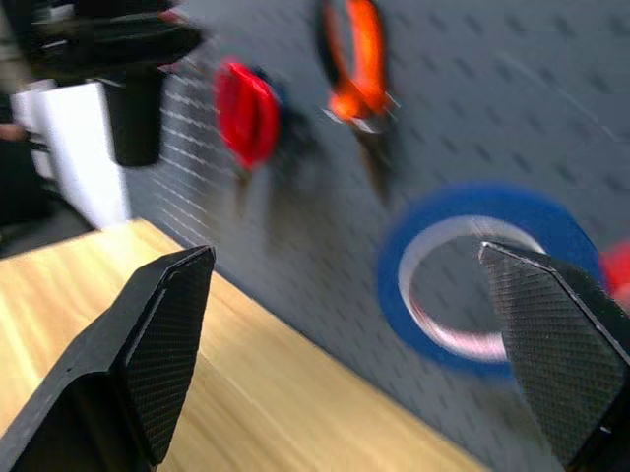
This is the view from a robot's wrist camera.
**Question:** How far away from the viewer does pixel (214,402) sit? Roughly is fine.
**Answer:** 385 millimetres

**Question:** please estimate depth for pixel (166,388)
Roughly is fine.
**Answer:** 73 millimetres

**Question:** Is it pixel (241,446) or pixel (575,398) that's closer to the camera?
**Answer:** Pixel (575,398)

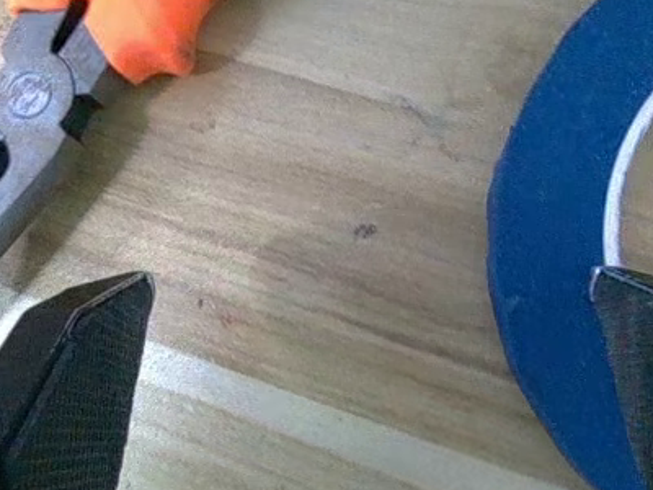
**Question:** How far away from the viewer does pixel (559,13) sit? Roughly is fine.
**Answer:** 128 millimetres

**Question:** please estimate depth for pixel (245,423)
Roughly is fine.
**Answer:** 124 millimetres

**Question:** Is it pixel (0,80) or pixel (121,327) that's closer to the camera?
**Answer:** Pixel (121,327)

